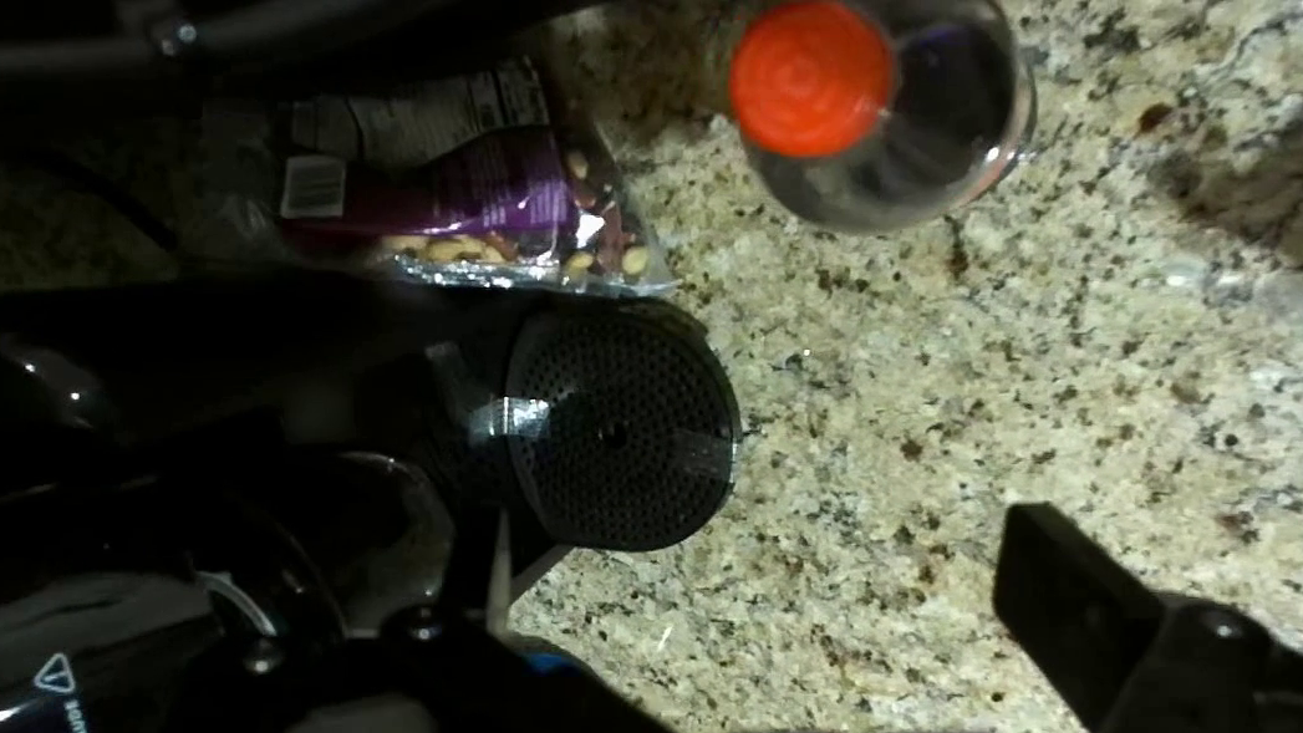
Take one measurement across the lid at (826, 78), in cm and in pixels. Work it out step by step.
Actual size ~ 3.2 cm
Edge pixels: (729, 78), (894, 78)
Size in pixels = 894 - 729 = 165 px
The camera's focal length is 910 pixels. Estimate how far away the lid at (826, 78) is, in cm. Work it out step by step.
Distance from the camera = focal length * actual size / size in pixels = 910 * 3.2 / 165 = 17.6 cm
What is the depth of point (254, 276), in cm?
36.3
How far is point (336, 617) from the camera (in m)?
0.230
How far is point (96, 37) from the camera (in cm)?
32.6
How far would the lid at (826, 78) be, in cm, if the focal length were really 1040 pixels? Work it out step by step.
Distance from the camera = focal length * actual size / size in pixels = 1040 * 3.2 / 165 = 20.2 cm
